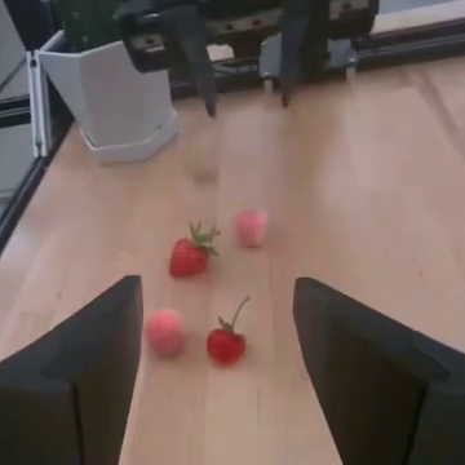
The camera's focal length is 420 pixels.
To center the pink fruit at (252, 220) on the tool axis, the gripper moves 4.9 centimeters right and 6.5 centimeters down.
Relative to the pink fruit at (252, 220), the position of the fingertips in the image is lower.
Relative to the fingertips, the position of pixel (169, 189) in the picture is higher.
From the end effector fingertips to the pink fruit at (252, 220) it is 26.7 centimeters.
